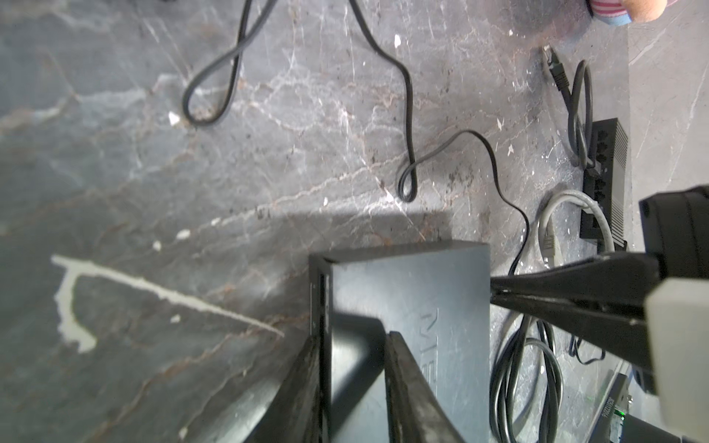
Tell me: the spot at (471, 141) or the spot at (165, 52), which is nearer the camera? The spot at (165, 52).
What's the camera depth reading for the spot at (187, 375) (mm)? Roughly 81mm from the viewpoint.
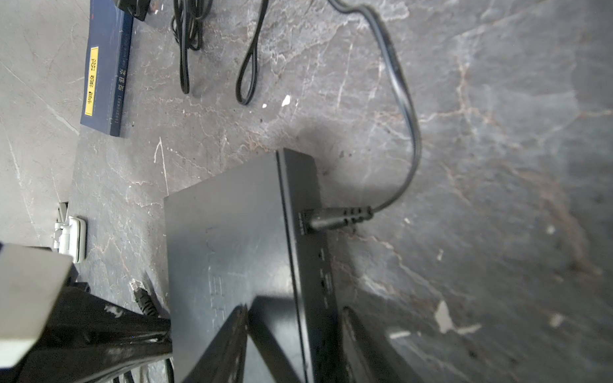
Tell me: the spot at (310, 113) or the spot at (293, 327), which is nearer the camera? The spot at (293, 327).
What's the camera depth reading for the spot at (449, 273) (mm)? Roughly 79mm from the viewpoint.
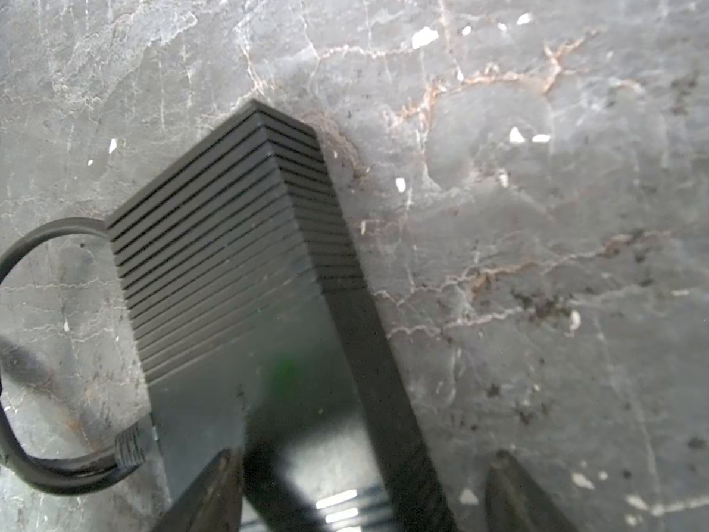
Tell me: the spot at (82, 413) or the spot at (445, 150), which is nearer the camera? The spot at (445, 150).
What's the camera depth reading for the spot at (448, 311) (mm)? Roughly 104mm from the viewpoint.
